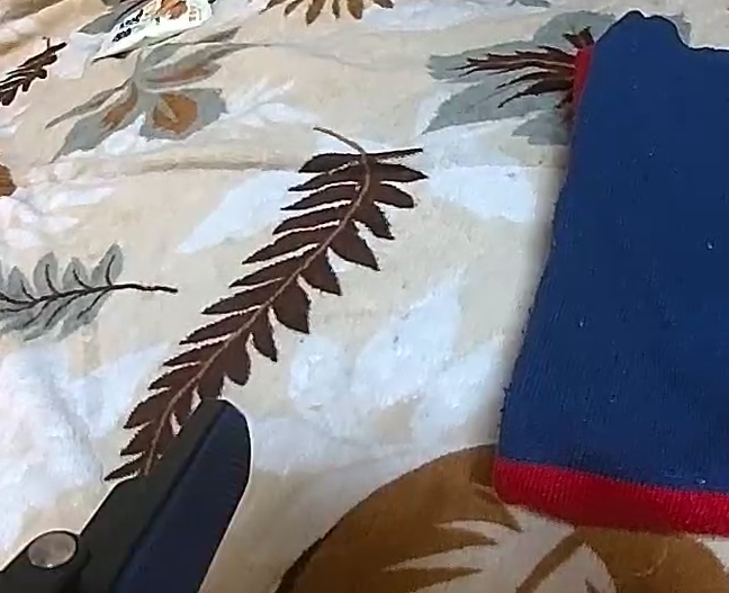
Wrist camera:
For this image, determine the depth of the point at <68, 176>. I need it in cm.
Close to 37.4 cm.
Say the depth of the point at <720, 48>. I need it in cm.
It's about 30.1 cm away.
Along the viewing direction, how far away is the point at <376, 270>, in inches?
Roughly 10.8 in from the viewpoint.
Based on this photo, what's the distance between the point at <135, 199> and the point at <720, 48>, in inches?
Just about 12.3 in.
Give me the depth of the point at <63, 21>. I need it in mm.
Estimated at 564 mm.
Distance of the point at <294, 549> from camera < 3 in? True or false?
false
